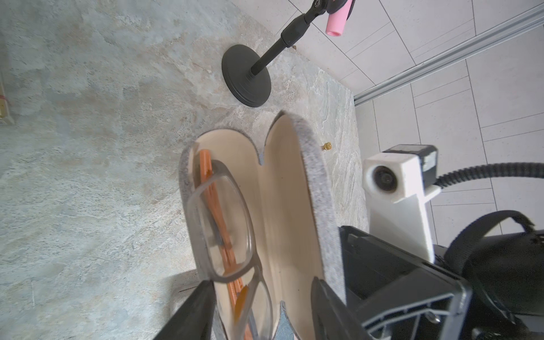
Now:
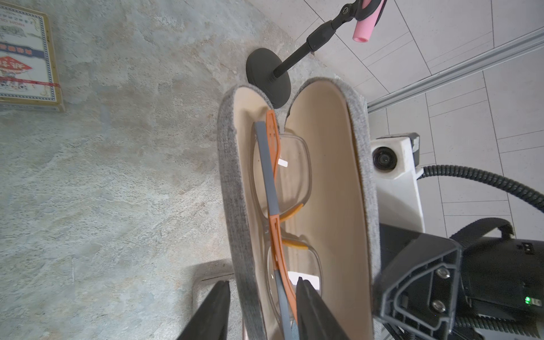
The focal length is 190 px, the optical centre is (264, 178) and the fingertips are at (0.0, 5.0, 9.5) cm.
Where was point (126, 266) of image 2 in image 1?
[94, 284]
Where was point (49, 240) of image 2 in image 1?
[3, 264]
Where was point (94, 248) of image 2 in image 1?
[57, 268]
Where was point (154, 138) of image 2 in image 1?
[120, 147]
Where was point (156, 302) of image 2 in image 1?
[131, 318]
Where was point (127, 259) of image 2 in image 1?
[96, 276]
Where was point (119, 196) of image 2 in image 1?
[84, 211]
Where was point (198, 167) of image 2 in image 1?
[172, 174]
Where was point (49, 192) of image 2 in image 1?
[1, 213]
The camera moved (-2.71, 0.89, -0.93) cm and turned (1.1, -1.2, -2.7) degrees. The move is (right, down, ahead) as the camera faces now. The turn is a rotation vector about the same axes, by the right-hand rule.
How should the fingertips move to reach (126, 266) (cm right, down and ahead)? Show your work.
Same point in image 1: (94, 284)
Lens distortion: small
Without the rotation = (94, 284) rotated by (-1.1, 1.2, 2.7) degrees = (95, 279)
Disparity in x = 95 − 126 = -31 px
Pixels from centre = 95 − 264 = -169 px
Depth = (focal length × move right − pixels from centre × move ahead) ÷ disparity = (190 × (-2.71) − (-169) × (-0.93)) ÷ (-31) = (-514.9 − 157.17) ÷ (-31) = -672.07 ÷ (-31) = 21.7 cm
Right of the camera ≈ -15.8 cm
Down from the camera ≈ 9.4 cm
From the fingertips = (right, down, depth) − fingertips = (-15.8, 9.4, 21.7) − (0.0, 5.0, 9.5) = (-15.8, 4.4, 12.2) cm
Between the fingers? no
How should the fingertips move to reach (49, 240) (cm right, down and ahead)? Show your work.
Same point in image 1: (3, 264)
Lens distortion: small
Without the rotation = (3, 264) rotated by (-1.1, 1.2, 2.7) degrees = (8, 254)
Disparity in x = 8 − 49 = -41 px
Pixels from centre = 8 − 264 = -256 px
Depth = (focal length × move right − pixels from centre × move ahead) ÷ disparity = (190 × (-2.71) − (-256) × (-0.93)) ÷ (-41) = (-514.9 − 238.08) ÷ (-41) = -752.98 ÷ (-41) = 18.4 cm
Right of the camera ≈ -21.0 cm
Down from the camera ≈ 5.6 cm
From the fingertips = (right, down, depth) − fingertips = (-21.0, 5.6, 18.4) − (0.0, 5.0, 9.5) = (-21.0, 0.6, 8.9) cm
Between the fingers? no
